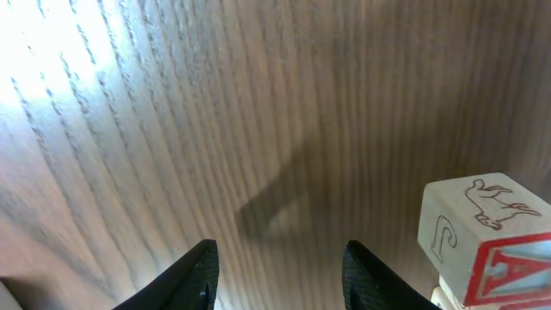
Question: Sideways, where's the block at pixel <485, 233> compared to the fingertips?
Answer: Right: 6.0 centimetres.

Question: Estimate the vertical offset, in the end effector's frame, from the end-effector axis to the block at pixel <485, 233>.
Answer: Up: 1.8 centimetres.

